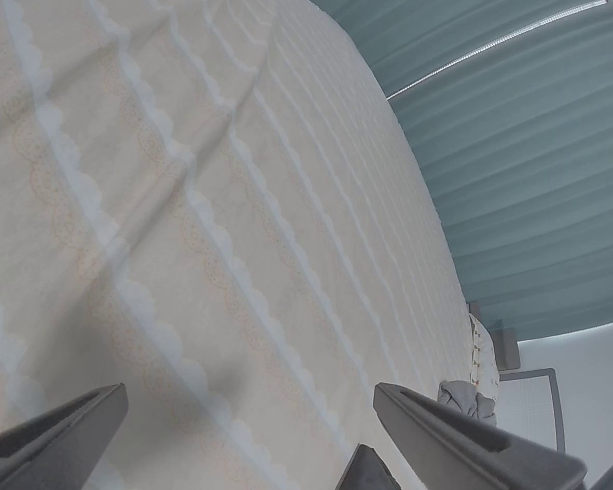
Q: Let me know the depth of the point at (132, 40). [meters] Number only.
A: 0.160
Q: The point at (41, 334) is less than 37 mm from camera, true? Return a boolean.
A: false
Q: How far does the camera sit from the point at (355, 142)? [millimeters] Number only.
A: 513
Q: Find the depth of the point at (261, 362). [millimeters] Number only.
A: 190
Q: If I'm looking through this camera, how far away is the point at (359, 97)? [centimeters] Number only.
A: 68.6
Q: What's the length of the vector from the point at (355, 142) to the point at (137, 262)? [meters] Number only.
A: 0.473
